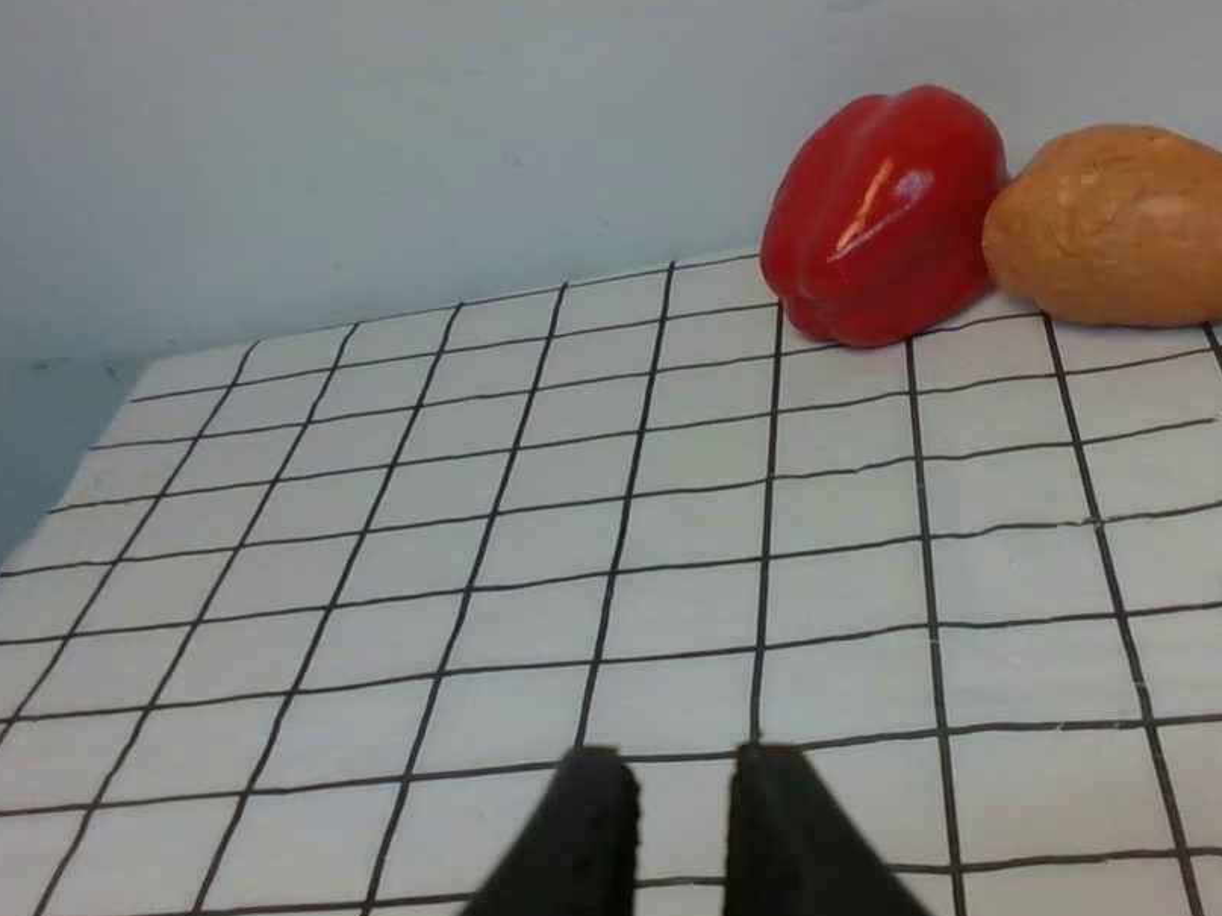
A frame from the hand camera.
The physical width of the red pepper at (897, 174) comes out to 7.1 cm.
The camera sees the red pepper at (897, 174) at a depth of 45.5 cm.
